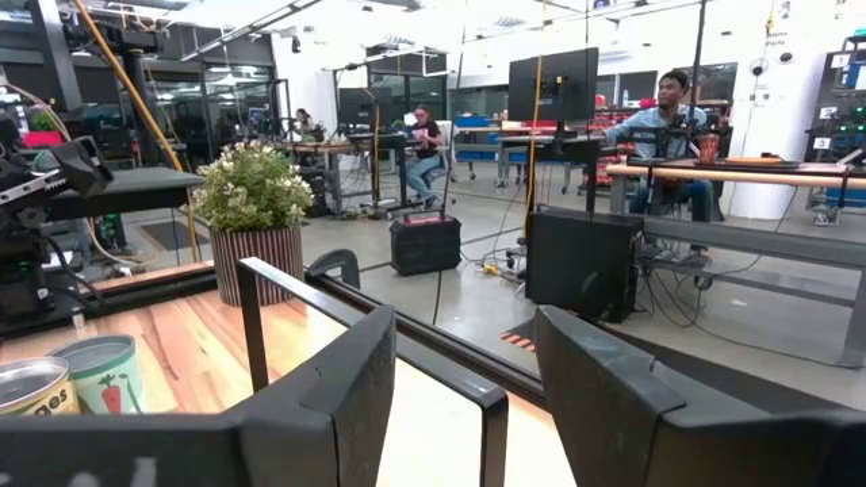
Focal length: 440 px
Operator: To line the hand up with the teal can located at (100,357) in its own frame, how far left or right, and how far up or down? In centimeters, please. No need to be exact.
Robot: left: 28 and down: 16
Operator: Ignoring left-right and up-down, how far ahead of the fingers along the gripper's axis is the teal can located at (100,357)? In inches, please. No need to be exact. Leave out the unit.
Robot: 8
